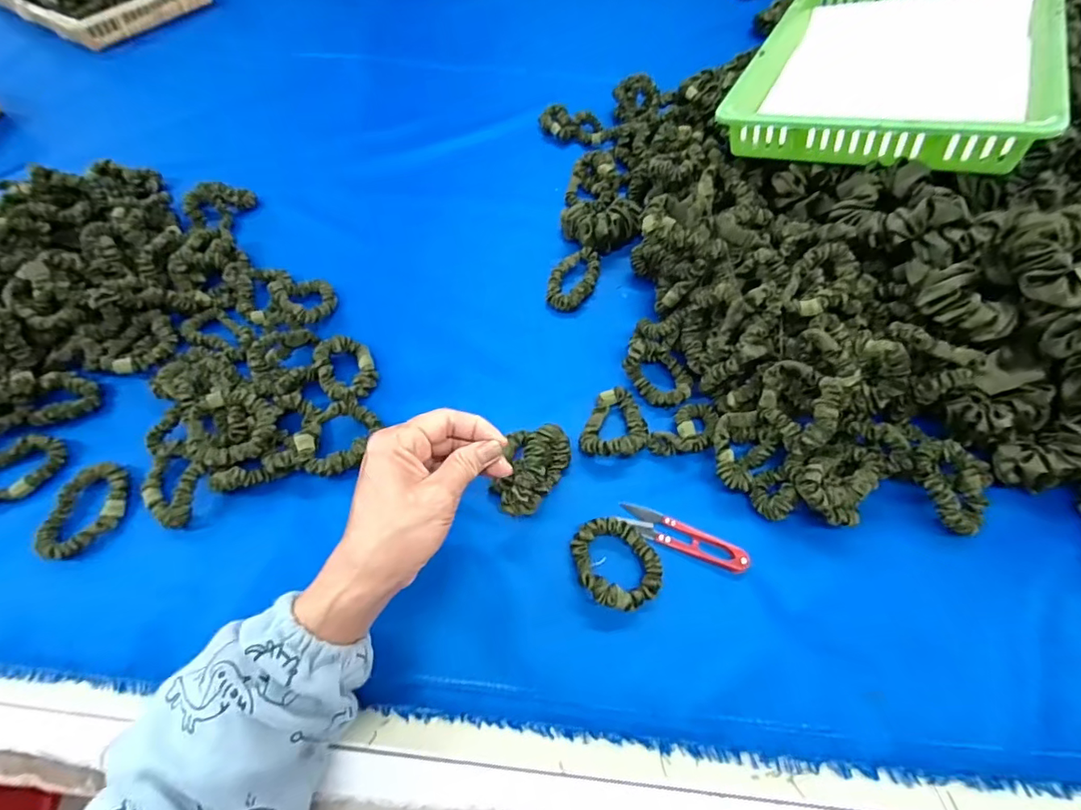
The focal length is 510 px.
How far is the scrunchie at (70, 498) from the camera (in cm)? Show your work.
Edges: (40, 557), (127, 470)
Real size ≈ 9.9 cm
Size in the image = sqrt((127 - 40)^2 + (557 - 470)^2) = 123 px
Depth = focal length * real size / size in the image = 510 * 9.9 / 123 = 41.0 cm
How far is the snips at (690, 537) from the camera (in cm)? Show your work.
Edges: (622, 508), (750, 560)
Real size ≈ 10.7 cm
Size in the image = sqrt((750 - 622)^2 + (560 - 508)^2) = 138 px
Depth = focal length * real size / size in the image = 510 * 10.7 / 138 = 39.5 cm
